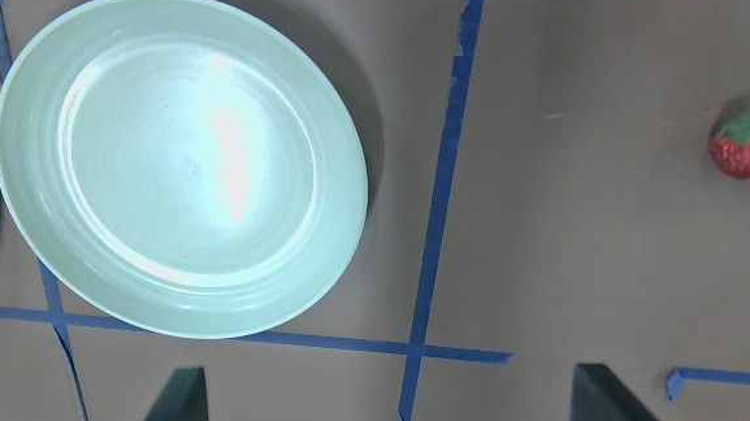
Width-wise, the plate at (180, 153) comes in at 19.2 centimetres.
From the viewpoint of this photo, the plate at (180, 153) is 33.0 centimetres away.
